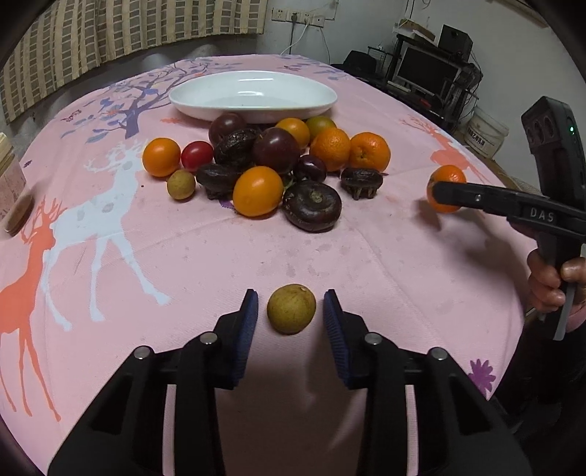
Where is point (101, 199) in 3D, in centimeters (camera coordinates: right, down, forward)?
(-18.1, -4.1, 15.8)

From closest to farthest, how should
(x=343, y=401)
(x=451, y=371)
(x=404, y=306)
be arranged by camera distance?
(x=451, y=371) → (x=343, y=401) → (x=404, y=306)

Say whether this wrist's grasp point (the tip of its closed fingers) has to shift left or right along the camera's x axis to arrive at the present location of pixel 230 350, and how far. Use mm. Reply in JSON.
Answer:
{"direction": "left", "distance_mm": 22}

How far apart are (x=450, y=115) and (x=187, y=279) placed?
1340 millimetres

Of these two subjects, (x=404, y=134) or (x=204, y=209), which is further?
(x=404, y=134)

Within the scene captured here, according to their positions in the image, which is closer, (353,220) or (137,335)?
(137,335)

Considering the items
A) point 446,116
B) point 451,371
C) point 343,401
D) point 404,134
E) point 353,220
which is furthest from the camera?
point 446,116

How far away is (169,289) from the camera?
0.122 meters

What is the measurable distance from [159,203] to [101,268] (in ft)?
0.237

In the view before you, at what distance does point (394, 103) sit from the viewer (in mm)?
399

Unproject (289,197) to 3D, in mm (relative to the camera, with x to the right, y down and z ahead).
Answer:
(0, -30, 157)

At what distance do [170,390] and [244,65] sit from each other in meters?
0.714

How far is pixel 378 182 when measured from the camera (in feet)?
0.581

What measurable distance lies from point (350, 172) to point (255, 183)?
3.24 inches

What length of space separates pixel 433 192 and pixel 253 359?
17.1cm

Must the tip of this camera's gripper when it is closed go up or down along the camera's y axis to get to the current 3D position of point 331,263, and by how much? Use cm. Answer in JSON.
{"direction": "up", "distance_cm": 2.0}

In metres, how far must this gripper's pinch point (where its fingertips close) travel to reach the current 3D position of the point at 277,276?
0.016

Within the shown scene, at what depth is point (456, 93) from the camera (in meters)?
0.818

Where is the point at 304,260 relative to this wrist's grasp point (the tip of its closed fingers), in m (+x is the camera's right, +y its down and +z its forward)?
(0.010, -0.022, 0.015)

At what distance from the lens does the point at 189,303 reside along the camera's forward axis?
0.119m

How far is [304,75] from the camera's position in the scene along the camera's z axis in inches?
18.10

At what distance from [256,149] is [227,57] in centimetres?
68.2

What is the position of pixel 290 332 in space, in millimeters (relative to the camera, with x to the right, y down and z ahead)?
(0, 47, 111)

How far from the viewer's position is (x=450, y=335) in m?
0.112

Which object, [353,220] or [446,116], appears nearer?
[353,220]

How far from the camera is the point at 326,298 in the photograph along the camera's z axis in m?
0.117

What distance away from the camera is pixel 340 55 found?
107.6 centimetres
